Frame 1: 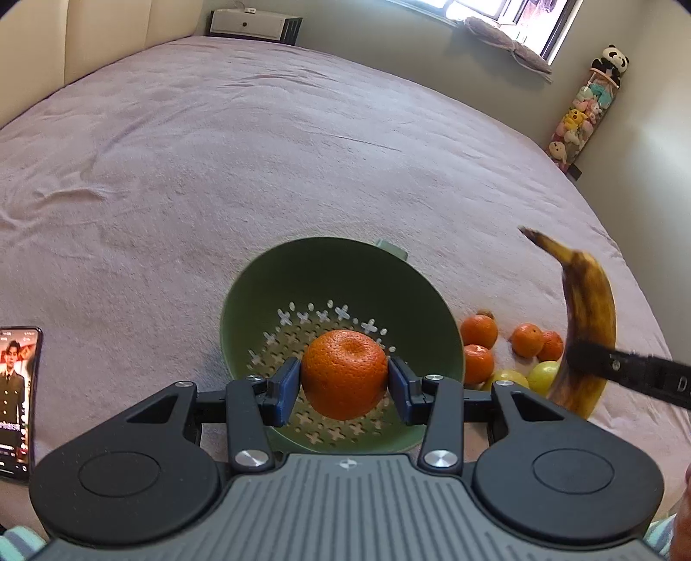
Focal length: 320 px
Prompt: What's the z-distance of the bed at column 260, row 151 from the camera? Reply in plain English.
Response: The distance between the lens and the bed at column 260, row 151 is 51.4 centimeters.

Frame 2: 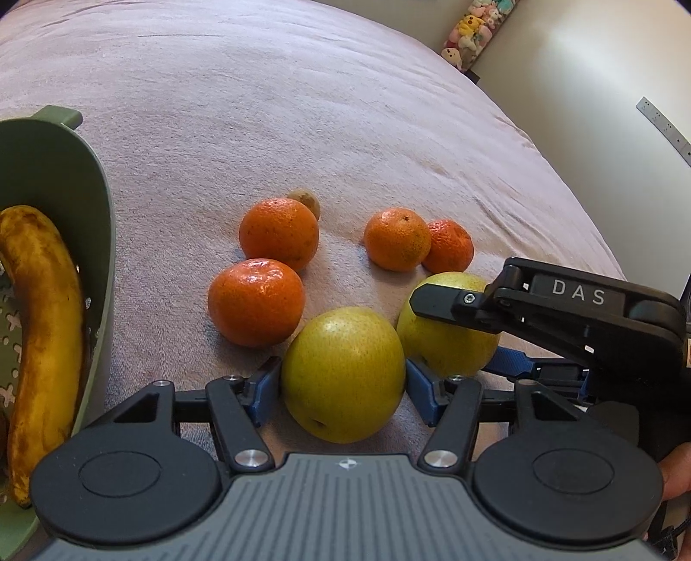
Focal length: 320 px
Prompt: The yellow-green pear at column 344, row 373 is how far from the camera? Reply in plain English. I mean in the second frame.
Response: From where the picture was taken, the yellow-green pear at column 344, row 373 is about 11.9 centimeters away.

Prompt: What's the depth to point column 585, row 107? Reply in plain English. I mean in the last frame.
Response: From the look of it, point column 585, row 107 is 119.2 centimeters from the camera.

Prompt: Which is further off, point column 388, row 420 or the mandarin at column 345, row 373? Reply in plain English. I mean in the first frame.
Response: Seen from the camera, of point column 388, row 420 and the mandarin at column 345, row 373 the further one is point column 388, row 420.

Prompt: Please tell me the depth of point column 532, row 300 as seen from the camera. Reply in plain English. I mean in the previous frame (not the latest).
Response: From the lens, point column 532, row 300 is about 46.9 centimeters away.

